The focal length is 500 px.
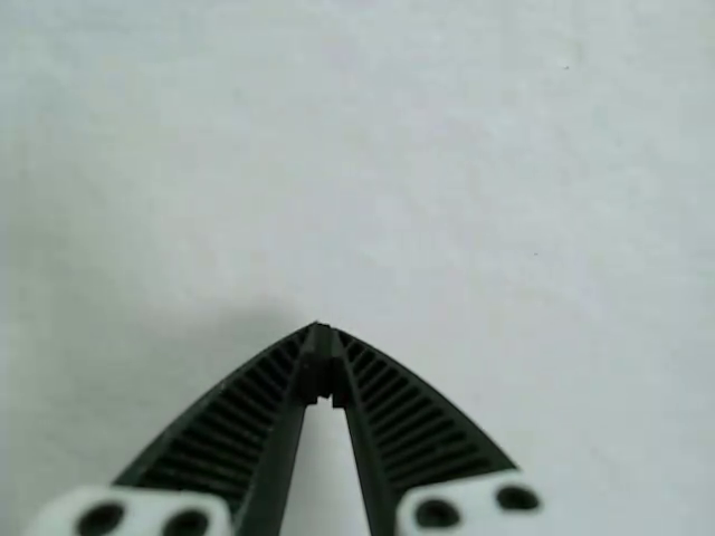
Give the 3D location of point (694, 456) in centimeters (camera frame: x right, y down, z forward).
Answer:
(9.0, 5.0, 13.5)

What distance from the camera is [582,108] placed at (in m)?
0.152

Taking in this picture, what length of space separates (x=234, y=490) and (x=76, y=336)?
94 mm

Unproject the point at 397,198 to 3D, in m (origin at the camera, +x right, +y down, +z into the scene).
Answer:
(0.012, -0.021, 0.151)

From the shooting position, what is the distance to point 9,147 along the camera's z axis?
0.158 meters

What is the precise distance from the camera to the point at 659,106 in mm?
151

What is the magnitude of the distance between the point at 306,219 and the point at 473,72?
69mm

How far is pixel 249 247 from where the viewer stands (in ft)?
0.491

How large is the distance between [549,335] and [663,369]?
31 mm

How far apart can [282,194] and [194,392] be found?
6.3cm

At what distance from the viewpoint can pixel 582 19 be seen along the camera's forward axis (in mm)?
157

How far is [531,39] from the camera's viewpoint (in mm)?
157

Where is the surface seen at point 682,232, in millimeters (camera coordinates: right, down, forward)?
(93, -10, 145)

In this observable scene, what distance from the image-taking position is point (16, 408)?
0.475 ft

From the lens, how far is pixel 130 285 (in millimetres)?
149

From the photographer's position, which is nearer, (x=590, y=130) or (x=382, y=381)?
(x=382, y=381)

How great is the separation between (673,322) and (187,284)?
0.454ft

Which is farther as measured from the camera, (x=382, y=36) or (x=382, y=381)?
(x=382, y=36)

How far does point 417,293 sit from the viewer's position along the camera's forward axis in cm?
14.6

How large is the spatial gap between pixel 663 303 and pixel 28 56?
0.210 m

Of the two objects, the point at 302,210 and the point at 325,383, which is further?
the point at 302,210
